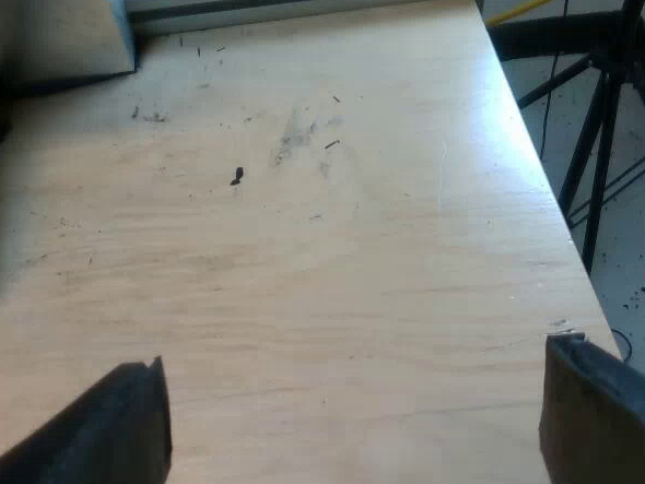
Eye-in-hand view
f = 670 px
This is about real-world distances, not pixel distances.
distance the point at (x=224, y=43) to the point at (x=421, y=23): 5.1 in
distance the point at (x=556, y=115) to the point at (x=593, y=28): 10.3 in
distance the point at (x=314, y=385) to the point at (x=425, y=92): 7.9 in
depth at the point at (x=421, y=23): 17.4 in
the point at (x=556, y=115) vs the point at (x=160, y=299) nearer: the point at (x=160, y=299)
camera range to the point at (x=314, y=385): 11.6 in
